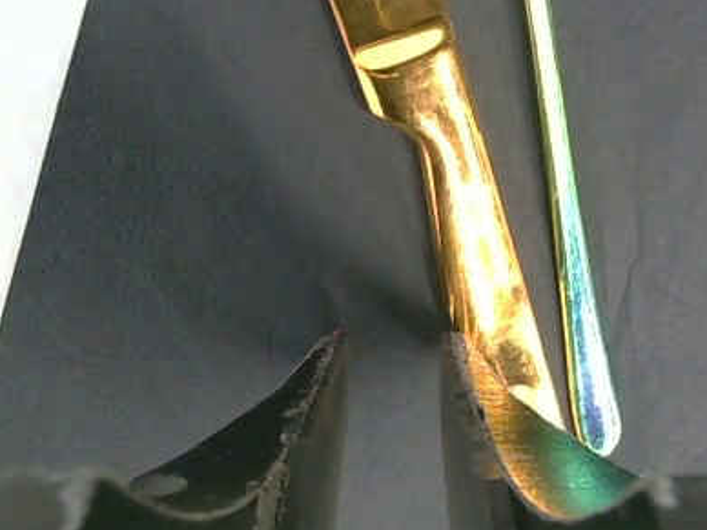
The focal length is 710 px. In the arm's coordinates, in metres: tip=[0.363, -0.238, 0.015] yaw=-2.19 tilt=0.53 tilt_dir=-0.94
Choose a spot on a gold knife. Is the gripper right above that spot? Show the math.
Gold knife: at (409, 57)
Where the gripper would land: (384, 336)
Gap right in the picture ≈ 0.005 m
Gap up in the picture ≈ 0.059 m
Picture right, in the arm's axes = (cos(yaw), sin(yaw)) = (cos(-2.19), sin(-2.19)) = (-0.580, -0.814)
Picture up, in the arm's axes = (-sin(yaw), cos(yaw)) = (0.814, -0.580)
Move = gap right · picture right + gap up · picture up = 0.005 · (-0.580, -0.814) + 0.059 · (0.814, -0.580) = (0.045, -0.038) m
Target = tip + move = (0.363, -0.238) + (0.045, -0.038) = (0.408, -0.276) m
Length of the move = √(0.045² + (-0.038)²) = 0.059 m
Lined up (within 0.02 m)? 0.059 ≥ 0.02, so no
